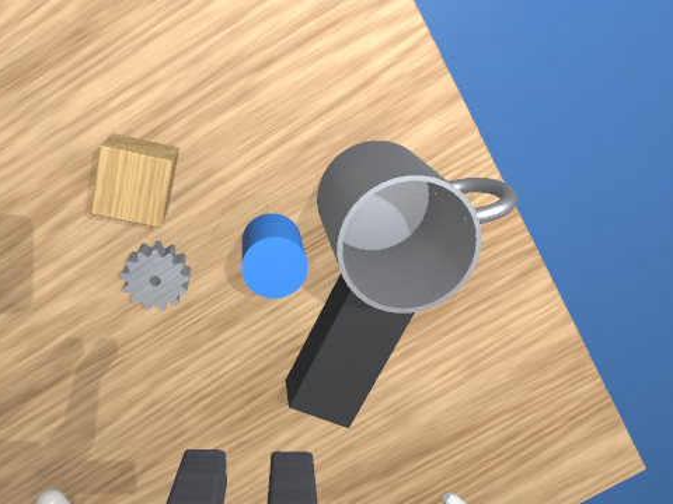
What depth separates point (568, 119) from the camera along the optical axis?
1.269 m

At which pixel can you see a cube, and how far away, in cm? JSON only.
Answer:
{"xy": [133, 179], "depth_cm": 38.3}

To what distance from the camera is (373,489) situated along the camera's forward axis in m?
0.547

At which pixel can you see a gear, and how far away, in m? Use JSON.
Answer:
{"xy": [156, 276], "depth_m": 0.451}

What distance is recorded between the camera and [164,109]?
41.4 cm

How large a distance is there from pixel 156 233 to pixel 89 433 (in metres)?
0.177

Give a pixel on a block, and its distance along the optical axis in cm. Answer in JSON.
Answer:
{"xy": [342, 356], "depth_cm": 45.3}

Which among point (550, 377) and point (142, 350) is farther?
point (550, 377)

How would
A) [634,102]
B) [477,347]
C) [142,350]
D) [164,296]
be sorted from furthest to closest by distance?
[634,102] → [477,347] → [142,350] → [164,296]

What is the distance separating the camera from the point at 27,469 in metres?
0.495

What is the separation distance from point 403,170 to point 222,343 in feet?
0.684

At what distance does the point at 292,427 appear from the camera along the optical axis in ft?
1.686

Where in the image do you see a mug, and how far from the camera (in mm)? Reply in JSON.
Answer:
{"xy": [403, 226], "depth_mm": 462}

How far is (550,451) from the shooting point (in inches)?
21.94

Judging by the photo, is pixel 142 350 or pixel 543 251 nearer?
pixel 142 350

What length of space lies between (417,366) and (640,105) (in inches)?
39.63

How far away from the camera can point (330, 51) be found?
416 millimetres

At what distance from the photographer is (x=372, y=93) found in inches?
16.90

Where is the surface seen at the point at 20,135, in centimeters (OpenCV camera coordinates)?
(-20.7, -7.7, 40.6)

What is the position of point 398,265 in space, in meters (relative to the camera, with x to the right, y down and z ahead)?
(0.042, 0.009, 0.434)

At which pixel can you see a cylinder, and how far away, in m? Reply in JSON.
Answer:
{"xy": [272, 256], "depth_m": 0.405}

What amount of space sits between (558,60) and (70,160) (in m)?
1.048
